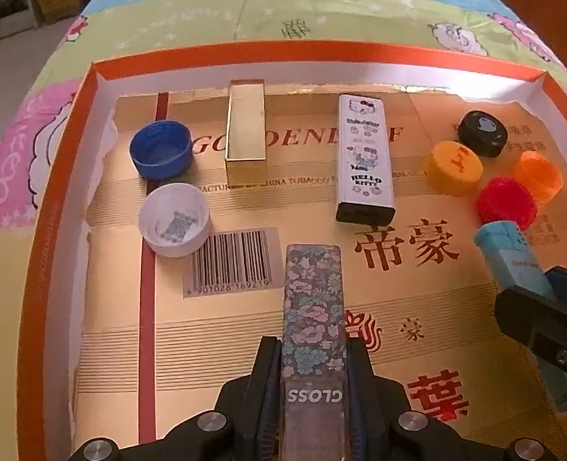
Query: How far off is pixel column 426, row 342 from whoever took this picture? No need to be exact.
Result: 13 cm
Query: How far off is pixel column 413, row 128 from whoever took this picture? No need to be exact.
Result: 20 cm
Query: How far off is pixel column 465, row 183 from whoever took this picture? No need to be exact.
Result: 17 cm
Query: How far off is pixel column 424, row 311 from whoever took this picture? No need to be exact.
Result: 14 cm
Query: How far off is pixel column 145, row 281 from whoever took this picture? No need to be exact.
Result: 14 cm
Query: How far off is pixel column 342, row 220 from whoever took this picture? No need to be exact.
Result: 16 cm
Query: Checking: how far is pixel column 299, row 215 from my camera right now? No need to be exact.
Result: 16 cm
Query: how far pixel column 424, row 311 from pixel column 145, row 281
No need to be exact.
Result: 11 cm
